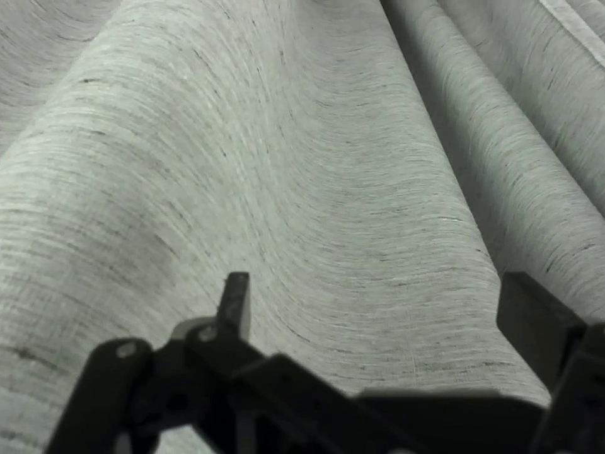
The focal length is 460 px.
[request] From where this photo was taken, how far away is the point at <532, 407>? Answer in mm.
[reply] 95 mm
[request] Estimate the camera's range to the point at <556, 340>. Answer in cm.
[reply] 13.0 cm
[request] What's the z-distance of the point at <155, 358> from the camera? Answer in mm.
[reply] 111 mm
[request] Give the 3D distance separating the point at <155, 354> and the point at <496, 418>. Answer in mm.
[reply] 77 mm
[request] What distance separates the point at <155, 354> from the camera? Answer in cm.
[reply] 11.2 cm
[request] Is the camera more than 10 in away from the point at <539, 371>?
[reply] Nope
